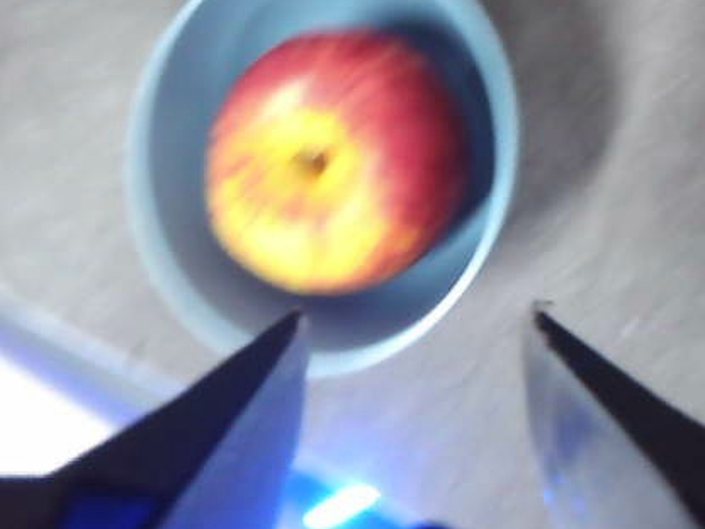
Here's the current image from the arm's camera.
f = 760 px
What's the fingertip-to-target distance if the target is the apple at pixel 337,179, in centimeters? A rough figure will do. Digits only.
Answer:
7
